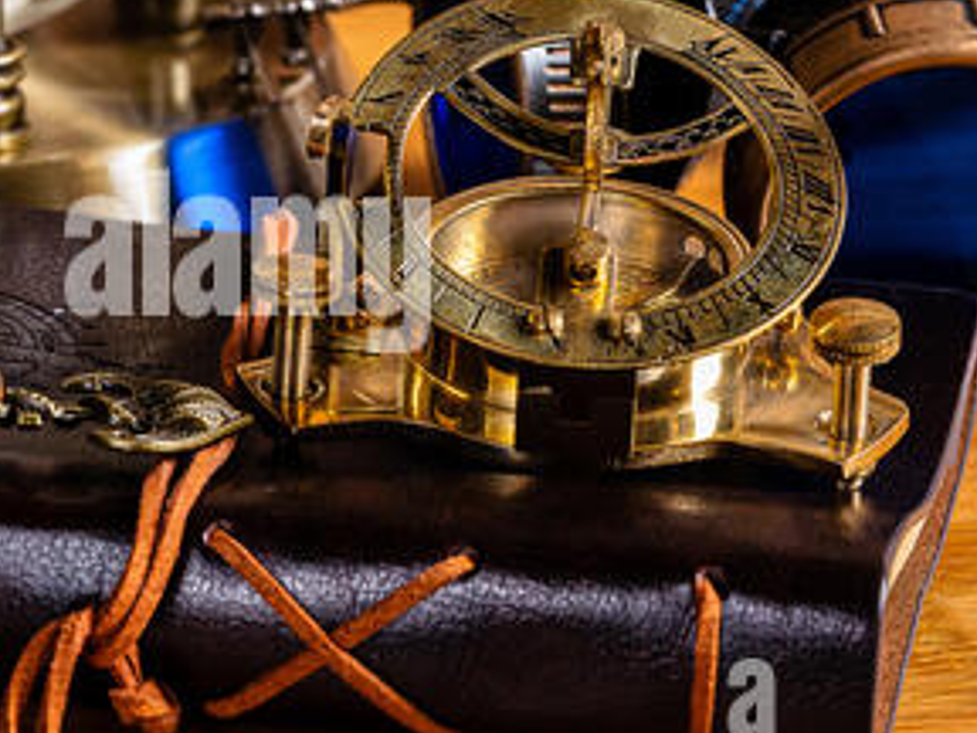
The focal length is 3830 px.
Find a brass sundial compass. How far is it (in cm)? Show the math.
Pixel: (581, 259)
Edge pixels: (262, 266), (893, 313)
Span in pixels = sqrt((893 - 262)**2 + (313 - 266)**2) = 633 px
Actual span ~ 10.1 cm
Distance from the camera = focal length * actual span / span in pixels = 3830 * 10.1 / 633 = 61.1 cm
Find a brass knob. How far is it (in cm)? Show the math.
Pixel: (853, 358)
Edge pixels: (846, 446), (856, 300)
Span in pixels = sqrt((856 - 846)**2 + (446 - 300)**2) = 146 px
Actual span ~ 2.3 cm
Distance from the camera = focal length * actual span / span in pixels = 3830 * 2.3 / 146 = 60.3 cm
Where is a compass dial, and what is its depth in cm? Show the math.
Pixel: (591, 167)
Edge pixels: (351, 103), (839, 239)
Span in pixels = sqrt((839 - 351)**2 + (239 - 103)**2) = 507 px
Actual span ~ 8.2 cm
Distance from the camera = focal length * actual span / span in pixels = 3830 * 8.2 / 507 = 61.9 cm
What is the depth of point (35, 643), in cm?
59.0
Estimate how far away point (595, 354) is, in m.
0.60
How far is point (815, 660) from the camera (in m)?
0.57
